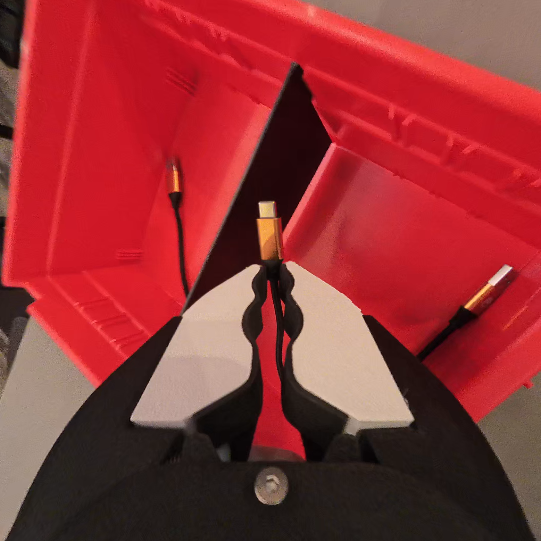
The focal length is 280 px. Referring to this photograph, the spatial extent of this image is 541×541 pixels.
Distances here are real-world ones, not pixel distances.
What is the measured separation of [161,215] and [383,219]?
196 mm

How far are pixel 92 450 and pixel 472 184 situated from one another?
0.160 meters

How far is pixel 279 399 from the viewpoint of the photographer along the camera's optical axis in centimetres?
22.7

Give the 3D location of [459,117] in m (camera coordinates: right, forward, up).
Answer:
(0.058, 0.089, 0.046)

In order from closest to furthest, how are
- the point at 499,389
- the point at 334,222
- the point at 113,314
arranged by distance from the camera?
the point at 499,389, the point at 334,222, the point at 113,314

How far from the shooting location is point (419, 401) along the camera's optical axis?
0.064 m

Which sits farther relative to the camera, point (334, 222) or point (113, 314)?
point (113, 314)

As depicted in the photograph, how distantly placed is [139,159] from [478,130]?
0.760 ft

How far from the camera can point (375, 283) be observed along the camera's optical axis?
0.187 metres

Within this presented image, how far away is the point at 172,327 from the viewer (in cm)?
8.8

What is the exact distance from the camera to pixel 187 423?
60 millimetres

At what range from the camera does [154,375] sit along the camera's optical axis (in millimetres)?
72

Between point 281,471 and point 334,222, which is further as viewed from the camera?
point 334,222

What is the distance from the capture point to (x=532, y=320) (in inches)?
4.60

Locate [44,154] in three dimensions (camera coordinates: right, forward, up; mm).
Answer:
(-147, 190, 75)

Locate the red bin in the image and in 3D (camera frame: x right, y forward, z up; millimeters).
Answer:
[127,160], at (-113, 231, 86)

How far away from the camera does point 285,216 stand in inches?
7.48

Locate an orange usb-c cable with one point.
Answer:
(269,234)

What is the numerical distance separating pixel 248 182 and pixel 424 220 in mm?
110
